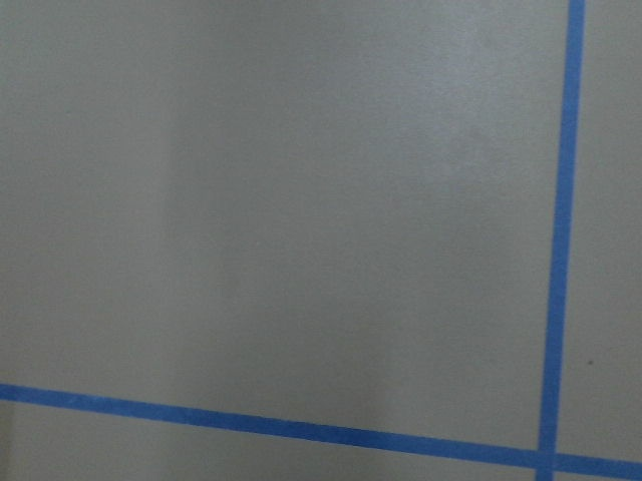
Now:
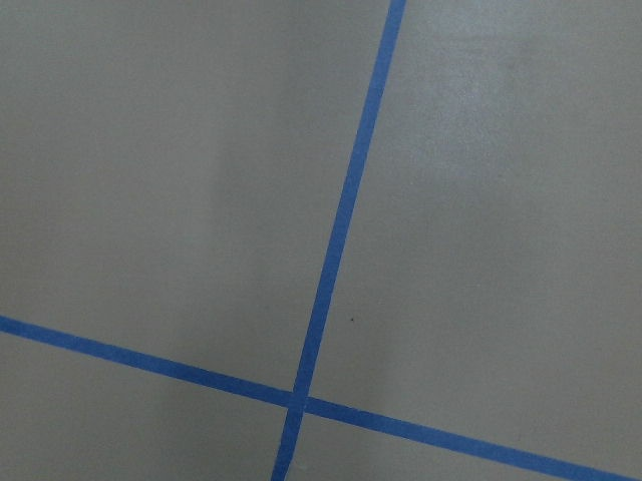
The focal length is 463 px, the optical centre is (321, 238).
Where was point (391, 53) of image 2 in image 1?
[579, 70]
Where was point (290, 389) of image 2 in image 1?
[534, 448]
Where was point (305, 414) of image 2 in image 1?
[555, 473]
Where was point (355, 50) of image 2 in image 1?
[539, 71]
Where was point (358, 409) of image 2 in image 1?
[615, 460]
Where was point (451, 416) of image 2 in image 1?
out of view
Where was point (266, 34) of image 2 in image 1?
[438, 66]
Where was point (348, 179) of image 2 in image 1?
[557, 210]
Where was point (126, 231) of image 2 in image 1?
[321, 295]
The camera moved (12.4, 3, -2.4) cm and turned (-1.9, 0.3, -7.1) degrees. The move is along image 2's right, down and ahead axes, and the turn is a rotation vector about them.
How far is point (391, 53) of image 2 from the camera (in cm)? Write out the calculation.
In image 1: (579, 70)
Lens distortion: small
Corrected for the turn = (579, 70) rotated by (1.9, -0.3, 7.1) degrees = (599, 87)
Disparity in x = 599 - 391 = 208 px
Pixels from centre = 599 - 321 = 278 px
Depth = (focal length * move right - pixels from centre * move ahead) / disparity = (463 * 12.4 - 278 * (-2.4)) / 208 = (5741.2 - (-667.2)) / 208 = 6408.4 / 208 = 30.8 cm
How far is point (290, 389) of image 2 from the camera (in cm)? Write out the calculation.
In image 1: (534, 448)
Lens distortion: small
Corrected for the turn = (534, 448) rotated by (1.9, -0.3, 7.1) degrees = (502, 453)
Disparity in x = 502 - 290 = 212 px
Pixels from centre = 502 - 321 = 181 px
Depth = (focal length * move right - pixels from centre * move ahead) / disparity = (463 * 12.4 - 181 * (-2.4)) / 212 = (5741.2 - (-434.4)) / 212 = 6175.6 / 212 = 29.1 cm
